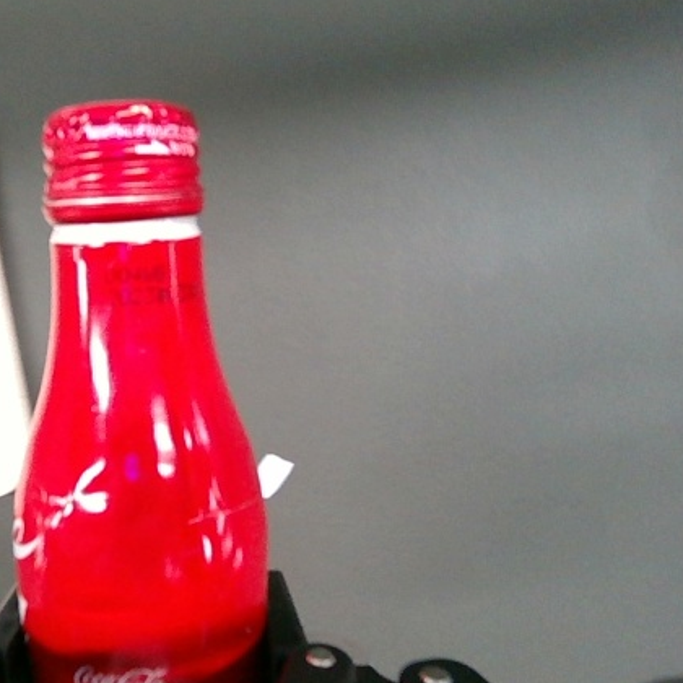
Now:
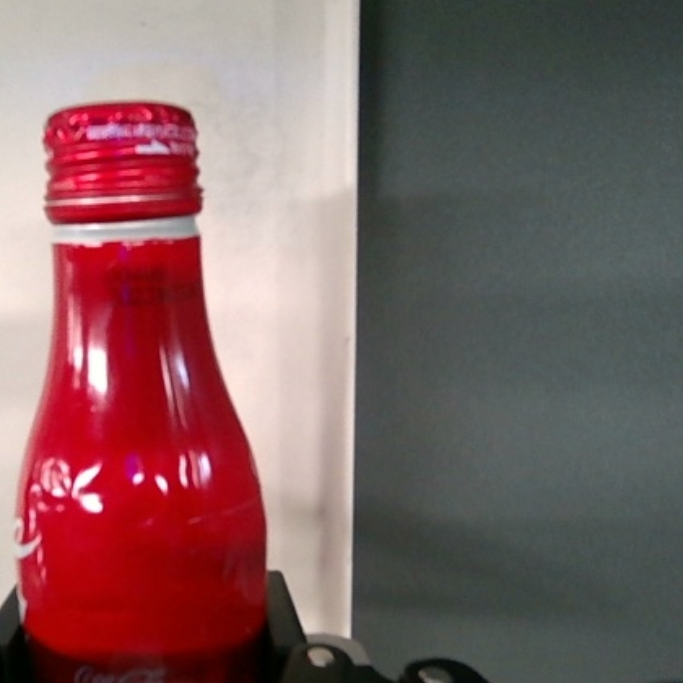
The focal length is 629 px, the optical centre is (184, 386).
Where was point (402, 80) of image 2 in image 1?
[17, 176]
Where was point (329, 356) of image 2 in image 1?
[7, 309]
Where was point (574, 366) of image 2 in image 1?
hidden
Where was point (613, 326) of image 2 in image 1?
hidden
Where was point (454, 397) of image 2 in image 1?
hidden
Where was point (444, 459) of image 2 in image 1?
hidden
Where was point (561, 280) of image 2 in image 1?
hidden
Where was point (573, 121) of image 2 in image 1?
hidden
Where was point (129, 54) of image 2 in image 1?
out of view
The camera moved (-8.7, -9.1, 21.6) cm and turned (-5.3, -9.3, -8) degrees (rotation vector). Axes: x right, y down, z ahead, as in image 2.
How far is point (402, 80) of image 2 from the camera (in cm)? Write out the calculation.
Match in image 1: (17, 176)
Lens distortion: small
Corrected for the turn = (17, 176) rotated by (5.3, 9.3, 8) degrees = (153, 101)
Parallax in x = 153 - 402 = -249 px
Pixels from centre = 153 - 184 = -31 px
Depth = (focal length × move right - pixels from centre × move ahead) / parallax = (629 × (-8.7) - (-31) × 21.6) / (-249) = (-5472.3 - (-669.6)) / (-249) = -4802.7 / (-249) = 19.3 cm
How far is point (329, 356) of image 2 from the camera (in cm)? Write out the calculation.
Match in image 1: (7, 309)
Lens distortion: small
Corrected for the turn = (7, 309) rotated by (5.3, 9.3, 8) degrees = (127, 236)
Parallax in x = 127 - 329 = -202 px
Pixels from centre = 127 - 184 = -57 px
Depth = (focal length × move right - pixels from centre × move ahead) / parallax = (629 × (-8.7) - (-57) × 21.6) / (-202) = (-5472.3 - (-1231.2)) / (-202) = -4241.1 / (-202) = 21.0 cm
